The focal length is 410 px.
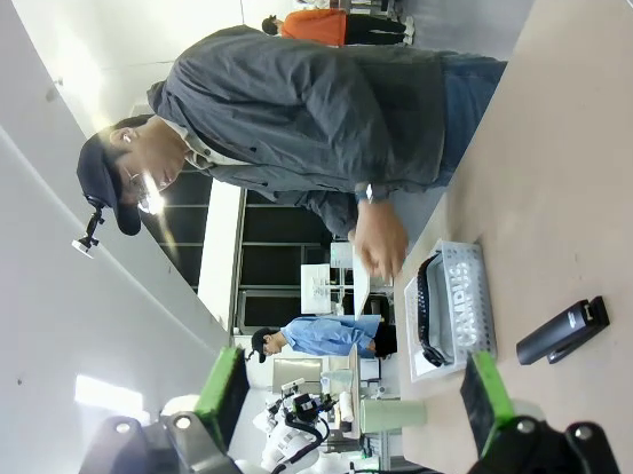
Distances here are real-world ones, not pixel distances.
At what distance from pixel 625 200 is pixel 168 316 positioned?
3.818 m

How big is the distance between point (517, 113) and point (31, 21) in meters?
3.870

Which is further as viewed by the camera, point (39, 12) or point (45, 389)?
point (39, 12)

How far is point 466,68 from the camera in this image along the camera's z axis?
31.33 inches

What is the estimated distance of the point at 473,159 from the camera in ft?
2.248

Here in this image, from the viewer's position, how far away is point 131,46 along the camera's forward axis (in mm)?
3654

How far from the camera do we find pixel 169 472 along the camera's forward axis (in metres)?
0.105

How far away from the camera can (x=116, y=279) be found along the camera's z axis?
270.5 centimetres

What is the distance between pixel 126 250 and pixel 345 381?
183.0 centimetres

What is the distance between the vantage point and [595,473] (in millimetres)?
78

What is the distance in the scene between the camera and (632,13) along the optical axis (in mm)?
255

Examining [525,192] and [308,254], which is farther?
[308,254]

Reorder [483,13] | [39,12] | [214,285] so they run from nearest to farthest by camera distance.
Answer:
[483,13], [39,12], [214,285]

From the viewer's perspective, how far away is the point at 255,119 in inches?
30.20

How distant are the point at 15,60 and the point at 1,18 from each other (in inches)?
9.69

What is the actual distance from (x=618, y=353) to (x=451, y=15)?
2867 millimetres

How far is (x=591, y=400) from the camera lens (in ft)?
1.108

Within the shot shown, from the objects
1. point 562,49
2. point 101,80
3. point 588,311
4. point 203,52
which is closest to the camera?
point 588,311

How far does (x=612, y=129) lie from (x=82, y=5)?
13.582 ft

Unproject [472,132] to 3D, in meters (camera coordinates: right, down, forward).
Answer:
(0.331, -0.223, 0.819)

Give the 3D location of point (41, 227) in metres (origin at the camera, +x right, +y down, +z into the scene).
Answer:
(-1.487, -0.047, 1.889)

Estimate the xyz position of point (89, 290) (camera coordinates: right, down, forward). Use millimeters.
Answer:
(-1452, 343, 2357)

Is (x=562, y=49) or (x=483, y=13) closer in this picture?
(x=562, y=49)
